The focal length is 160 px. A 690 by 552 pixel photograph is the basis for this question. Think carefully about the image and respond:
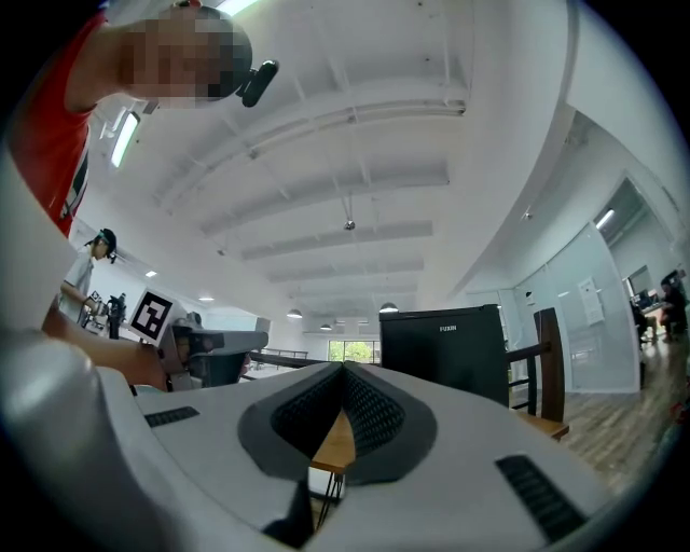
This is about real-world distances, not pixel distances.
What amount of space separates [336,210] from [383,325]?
3183 mm

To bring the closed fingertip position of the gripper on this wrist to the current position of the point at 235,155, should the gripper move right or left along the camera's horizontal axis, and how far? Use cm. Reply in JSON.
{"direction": "left", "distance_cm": 161.8}

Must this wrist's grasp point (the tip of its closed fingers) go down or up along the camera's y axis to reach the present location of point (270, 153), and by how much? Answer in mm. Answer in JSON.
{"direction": "up", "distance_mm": 1843}

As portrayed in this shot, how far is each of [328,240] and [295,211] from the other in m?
1.188

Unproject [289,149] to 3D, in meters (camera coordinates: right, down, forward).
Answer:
(-0.849, -1.960, 2.018)

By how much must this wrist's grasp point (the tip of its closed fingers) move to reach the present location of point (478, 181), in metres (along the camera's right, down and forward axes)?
(1.597, -1.214, 1.352)

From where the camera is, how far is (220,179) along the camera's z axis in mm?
2271

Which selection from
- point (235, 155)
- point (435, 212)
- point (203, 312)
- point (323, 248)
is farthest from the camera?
point (203, 312)

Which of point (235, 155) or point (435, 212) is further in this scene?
point (435, 212)

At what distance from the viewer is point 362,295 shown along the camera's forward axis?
254.04 inches

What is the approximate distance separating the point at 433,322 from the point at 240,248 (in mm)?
5464

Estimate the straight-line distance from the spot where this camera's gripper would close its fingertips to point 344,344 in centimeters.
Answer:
747.8

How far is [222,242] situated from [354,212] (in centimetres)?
383.1

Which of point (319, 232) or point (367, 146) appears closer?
point (367, 146)

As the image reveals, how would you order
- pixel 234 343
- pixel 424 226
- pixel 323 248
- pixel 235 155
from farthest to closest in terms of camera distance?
pixel 323 248 → pixel 424 226 → pixel 235 155 → pixel 234 343

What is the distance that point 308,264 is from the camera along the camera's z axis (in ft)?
16.864

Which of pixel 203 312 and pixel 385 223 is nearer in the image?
pixel 385 223

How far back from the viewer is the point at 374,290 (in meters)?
6.276

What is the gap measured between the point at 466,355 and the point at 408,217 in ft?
11.409

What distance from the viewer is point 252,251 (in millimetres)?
4737

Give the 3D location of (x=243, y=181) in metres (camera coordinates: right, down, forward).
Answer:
(-1.876, -1.776, 2.439)

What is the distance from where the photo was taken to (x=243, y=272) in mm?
5397

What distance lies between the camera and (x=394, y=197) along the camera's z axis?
2883 mm

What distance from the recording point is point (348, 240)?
4.054 m

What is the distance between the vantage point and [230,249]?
445.1 cm

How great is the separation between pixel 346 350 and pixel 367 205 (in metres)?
6.017

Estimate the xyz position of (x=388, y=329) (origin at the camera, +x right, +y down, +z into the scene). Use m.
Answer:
(0.134, 0.159, 0.484)
